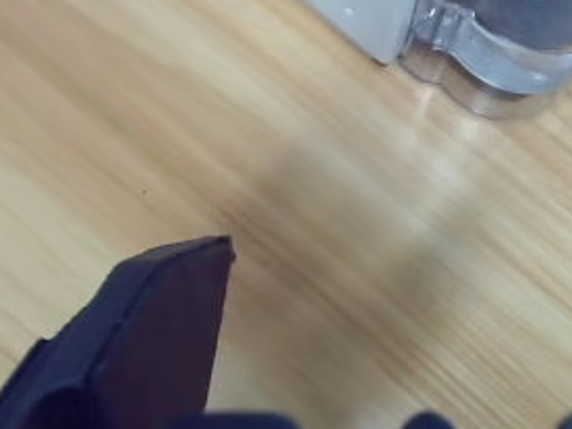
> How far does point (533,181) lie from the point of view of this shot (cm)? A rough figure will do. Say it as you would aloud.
Twenty-six centimetres.
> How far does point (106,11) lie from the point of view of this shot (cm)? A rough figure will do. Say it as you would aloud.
Twenty-eight centimetres.
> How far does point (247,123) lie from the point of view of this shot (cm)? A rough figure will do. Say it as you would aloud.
Twenty-seven centimetres.
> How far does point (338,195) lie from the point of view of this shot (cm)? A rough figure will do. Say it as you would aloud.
Twenty-six centimetres.
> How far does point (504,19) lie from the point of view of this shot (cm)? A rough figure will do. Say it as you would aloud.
Twenty-one centimetres.
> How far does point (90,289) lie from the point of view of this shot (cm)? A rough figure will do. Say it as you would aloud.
Twenty-four centimetres.
